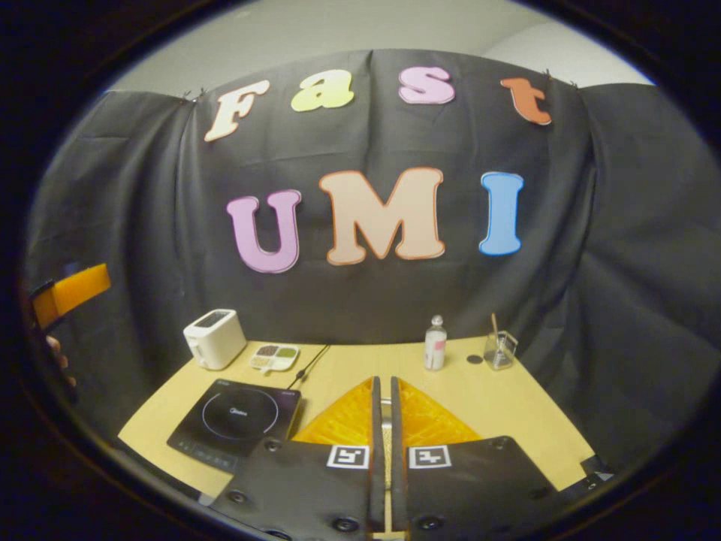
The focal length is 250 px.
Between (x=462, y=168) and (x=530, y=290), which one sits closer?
(x=462, y=168)

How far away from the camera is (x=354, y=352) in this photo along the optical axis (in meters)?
0.805

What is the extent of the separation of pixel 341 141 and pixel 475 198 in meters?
0.469

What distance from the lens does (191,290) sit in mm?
794

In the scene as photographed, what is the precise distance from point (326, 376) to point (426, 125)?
0.943 m

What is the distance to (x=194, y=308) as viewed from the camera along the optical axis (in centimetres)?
79.3

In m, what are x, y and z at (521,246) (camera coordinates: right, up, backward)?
(0.551, 0.098, -0.694)

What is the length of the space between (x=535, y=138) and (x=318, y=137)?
2.477 feet

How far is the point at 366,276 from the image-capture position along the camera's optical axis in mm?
777

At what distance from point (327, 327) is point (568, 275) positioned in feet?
3.151

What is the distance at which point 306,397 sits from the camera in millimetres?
577

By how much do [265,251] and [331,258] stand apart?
0.758ft

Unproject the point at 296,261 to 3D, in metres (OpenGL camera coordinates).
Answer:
(-0.213, 0.036, -0.780)

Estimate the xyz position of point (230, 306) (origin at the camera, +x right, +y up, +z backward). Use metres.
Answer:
(-0.503, -0.152, -0.820)

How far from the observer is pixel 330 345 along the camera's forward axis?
0.864 m

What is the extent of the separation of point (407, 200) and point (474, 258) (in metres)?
0.304

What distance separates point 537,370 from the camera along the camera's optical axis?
77.1cm

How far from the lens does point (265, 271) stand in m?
0.791

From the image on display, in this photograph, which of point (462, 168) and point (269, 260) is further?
point (269, 260)

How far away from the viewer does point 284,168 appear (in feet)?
2.275

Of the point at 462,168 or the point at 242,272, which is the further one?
the point at 242,272
